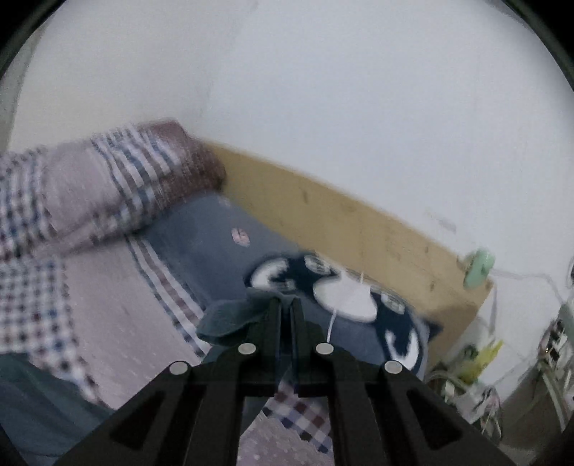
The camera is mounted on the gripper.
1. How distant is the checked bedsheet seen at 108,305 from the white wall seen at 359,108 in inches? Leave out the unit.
38.0
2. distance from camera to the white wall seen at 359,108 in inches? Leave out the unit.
24.8
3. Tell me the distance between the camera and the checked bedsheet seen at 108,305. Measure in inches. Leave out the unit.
15.6
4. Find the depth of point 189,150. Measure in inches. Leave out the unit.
27.5
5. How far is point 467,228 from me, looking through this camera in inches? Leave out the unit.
19.9
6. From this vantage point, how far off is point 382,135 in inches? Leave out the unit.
24.0
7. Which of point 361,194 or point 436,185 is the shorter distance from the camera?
point 436,185
